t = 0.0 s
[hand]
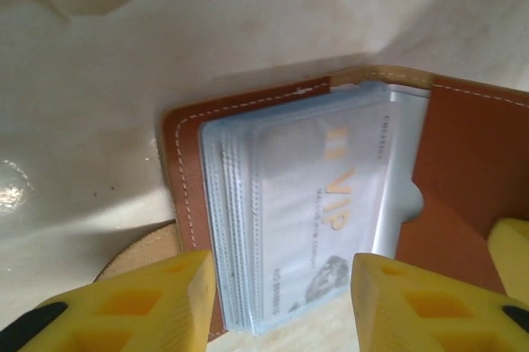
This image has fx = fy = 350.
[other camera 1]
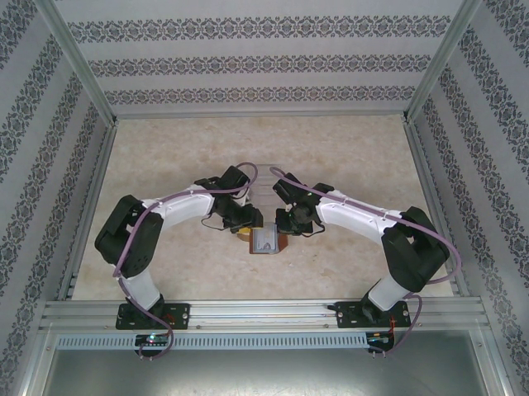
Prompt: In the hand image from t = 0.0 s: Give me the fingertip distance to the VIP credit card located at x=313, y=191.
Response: About 3.5 cm.

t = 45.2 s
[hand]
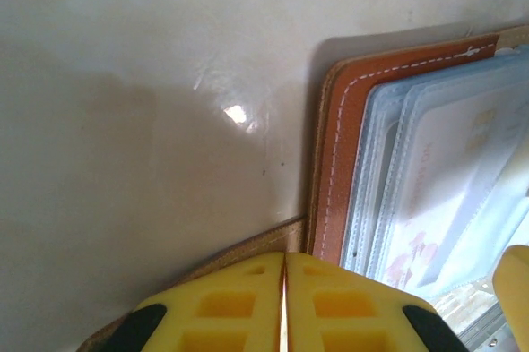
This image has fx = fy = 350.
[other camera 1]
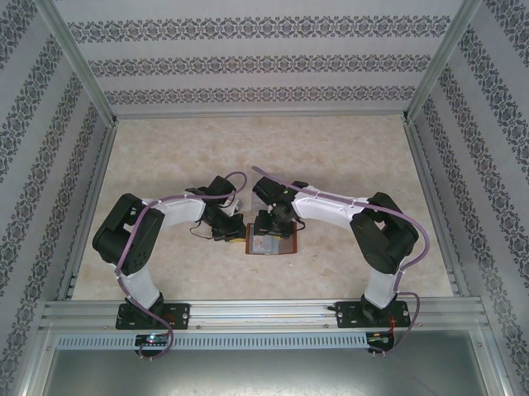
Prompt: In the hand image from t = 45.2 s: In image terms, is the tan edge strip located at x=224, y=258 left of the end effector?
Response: Yes.

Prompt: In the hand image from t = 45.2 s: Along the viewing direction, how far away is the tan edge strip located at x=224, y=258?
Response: About 8.1 cm.

